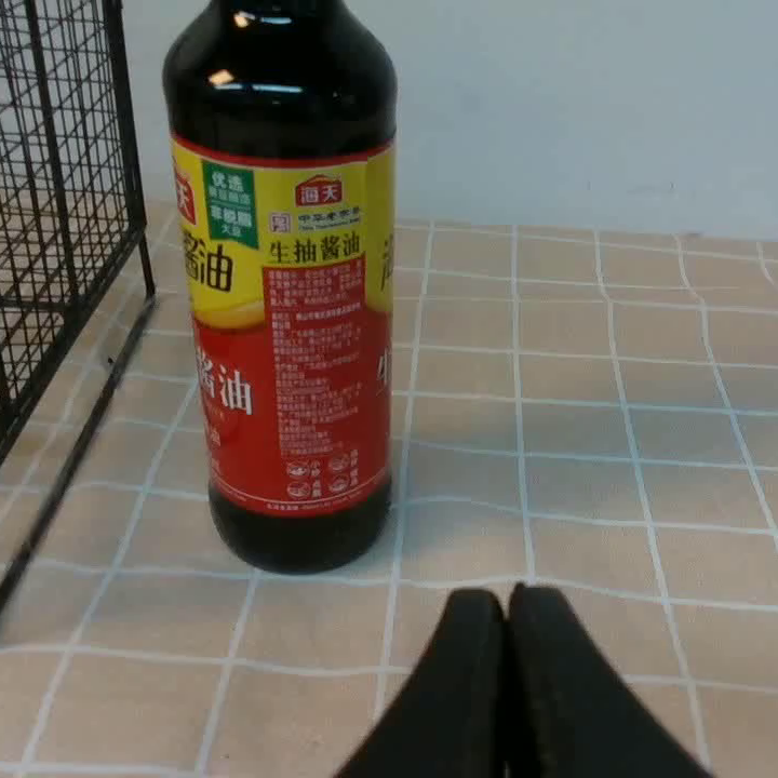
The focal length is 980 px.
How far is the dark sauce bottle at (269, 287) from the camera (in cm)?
30.4
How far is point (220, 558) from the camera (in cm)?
38.1
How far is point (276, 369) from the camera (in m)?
0.308
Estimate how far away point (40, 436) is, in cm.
43.2
